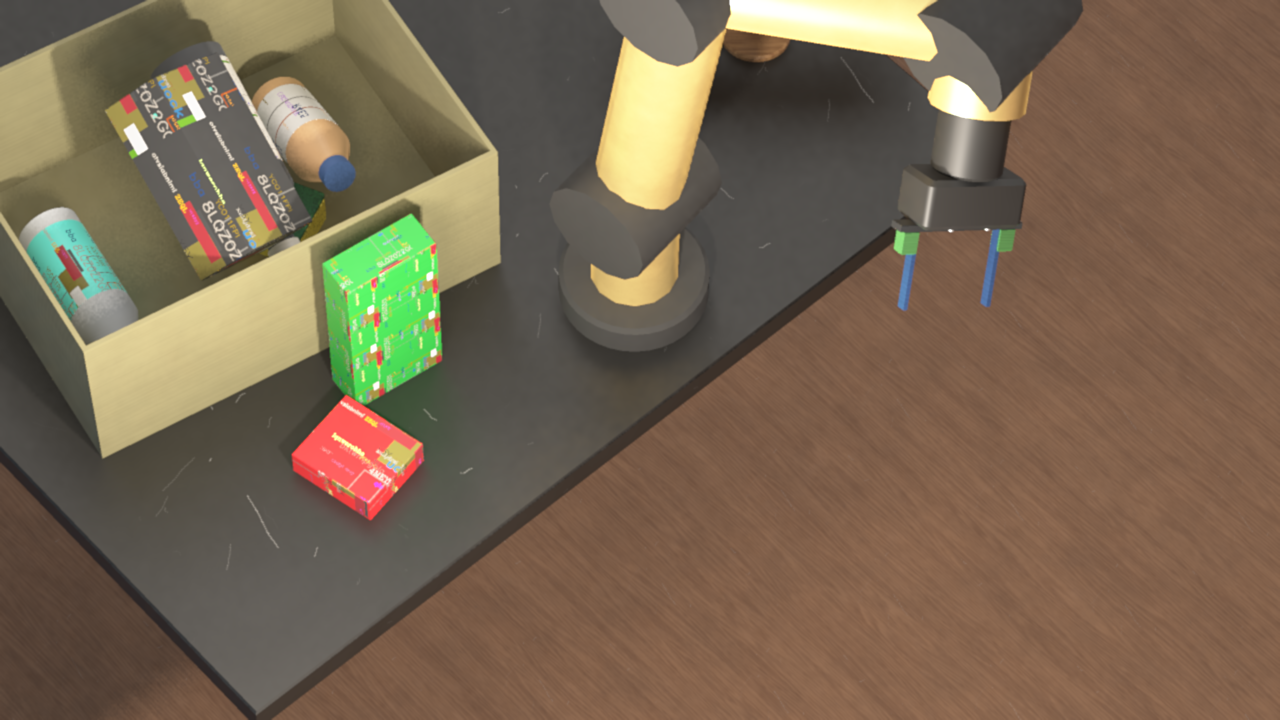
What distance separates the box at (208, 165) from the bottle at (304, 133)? About 0.6 feet.
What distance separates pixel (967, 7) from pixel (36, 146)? About 3.1 feet.
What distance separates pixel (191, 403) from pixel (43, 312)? About 0.5 feet.
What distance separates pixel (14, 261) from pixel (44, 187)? About 0.7 feet.
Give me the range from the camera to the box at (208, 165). Roughly 11.8 feet.
